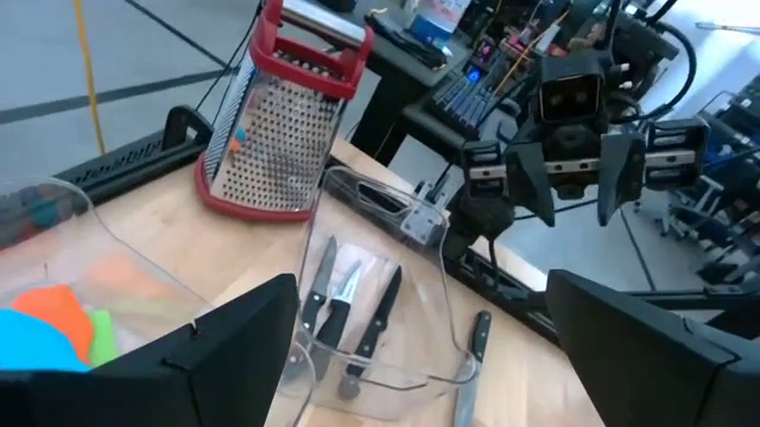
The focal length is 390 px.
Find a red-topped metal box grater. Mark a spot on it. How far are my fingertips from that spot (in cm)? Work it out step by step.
Where the fingertips would meet: at (418, 284), depth ≈ 11.0 cm
Red-topped metal box grater: at (259, 166), depth ≈ 44.5 cm
Forward = object depth - fingertip depth = 44.5 - 11.0 = 33.5 cm
Right of the fingertips ≈ -15.3 cm
Down from the fingertips ≈ -7.8 cm
Total distance = √(forward² + right² + down²) = √(33.5² + (-15.3)² + (-7.8)²) = 37.6 cm
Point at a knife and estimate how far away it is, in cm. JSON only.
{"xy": [378, 322], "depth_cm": 44.9}
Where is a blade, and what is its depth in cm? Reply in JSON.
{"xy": [323, 274], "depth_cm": 47.0}
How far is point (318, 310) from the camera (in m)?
0.43
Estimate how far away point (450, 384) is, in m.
0.32
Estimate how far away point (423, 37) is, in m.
0.95
